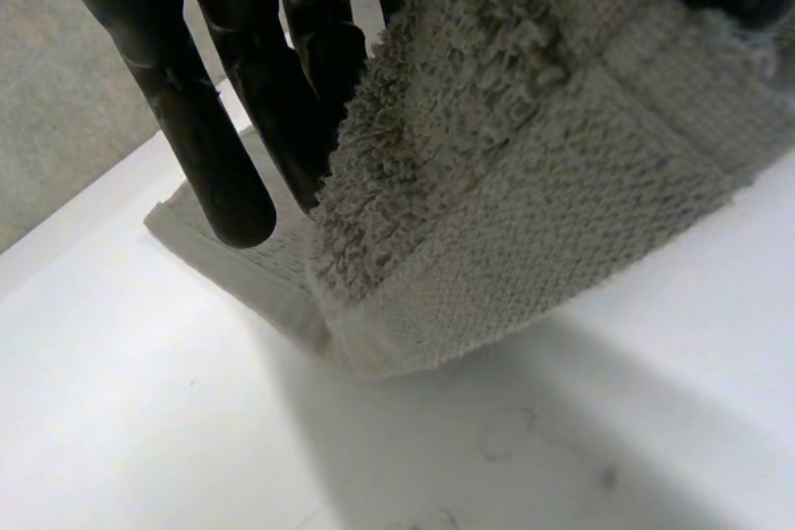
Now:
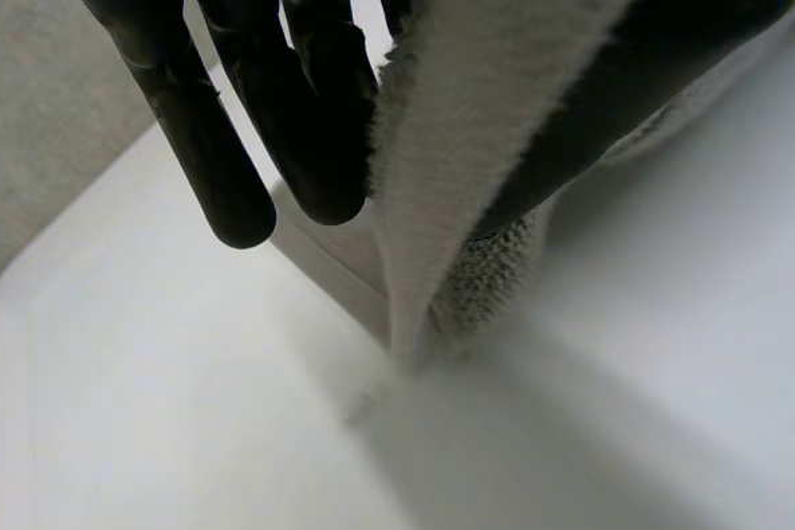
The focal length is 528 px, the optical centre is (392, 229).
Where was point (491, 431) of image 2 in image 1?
out of view
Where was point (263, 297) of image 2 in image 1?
[267, 336]
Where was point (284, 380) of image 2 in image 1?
[287, 475]
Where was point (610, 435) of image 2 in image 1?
out of view
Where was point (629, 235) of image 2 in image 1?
out of view
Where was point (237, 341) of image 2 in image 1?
[223, 399]
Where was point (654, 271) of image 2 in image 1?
out of view
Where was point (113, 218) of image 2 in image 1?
[102, 222]
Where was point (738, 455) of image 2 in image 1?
out of view
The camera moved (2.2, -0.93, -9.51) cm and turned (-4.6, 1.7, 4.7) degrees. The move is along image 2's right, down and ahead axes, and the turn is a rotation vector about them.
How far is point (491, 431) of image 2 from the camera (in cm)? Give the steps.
Match in image 1: out of view, so can't triangulate
Depth ≈ 19.3 cm
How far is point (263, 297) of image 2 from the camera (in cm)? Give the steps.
Match in image 1: (267, 336)
Lens distortion: small
Without the rotation = (267, 336) rotated by (4.6, -1.7, -4.7) degrees = (260, 304)
Disparity in y = 304 - 297 = 7 px, too small to triangulate
Depth ≈ 31.6 cm
